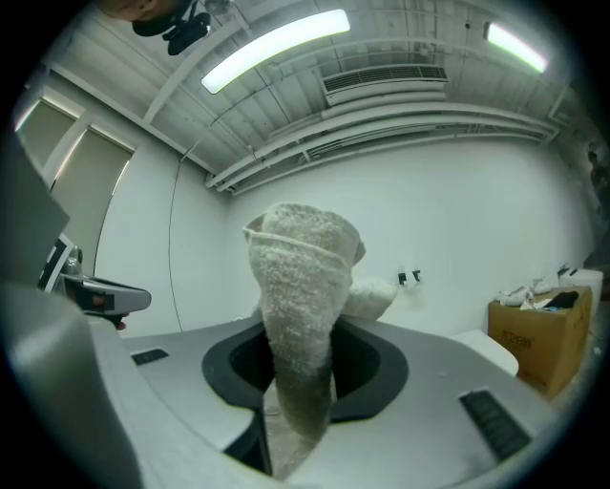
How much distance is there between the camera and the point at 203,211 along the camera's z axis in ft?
6.169

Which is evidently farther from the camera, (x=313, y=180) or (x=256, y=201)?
(x=256, y=201)

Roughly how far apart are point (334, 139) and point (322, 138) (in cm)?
14.3

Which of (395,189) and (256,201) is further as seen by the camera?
(256,201)

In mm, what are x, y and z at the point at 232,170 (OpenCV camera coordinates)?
(-990, -1003, 1699)

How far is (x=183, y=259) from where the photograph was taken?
1.523 m

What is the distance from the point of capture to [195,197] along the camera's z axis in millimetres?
1748

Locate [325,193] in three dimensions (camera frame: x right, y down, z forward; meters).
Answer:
(0.243, -0.616, 1.665)

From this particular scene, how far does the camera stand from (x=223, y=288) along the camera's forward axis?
2.012 m

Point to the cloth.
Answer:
(300,307)

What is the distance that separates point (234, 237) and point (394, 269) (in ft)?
7.159

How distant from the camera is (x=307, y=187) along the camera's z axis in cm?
177.6

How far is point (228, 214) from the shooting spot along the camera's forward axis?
2304 millimetres

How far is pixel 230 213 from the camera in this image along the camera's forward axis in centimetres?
228.4

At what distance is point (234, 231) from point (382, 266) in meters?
2.102

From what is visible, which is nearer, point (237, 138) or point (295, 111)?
point (295, 111)

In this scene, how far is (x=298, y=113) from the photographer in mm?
1365

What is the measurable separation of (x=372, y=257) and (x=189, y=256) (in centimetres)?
220.8
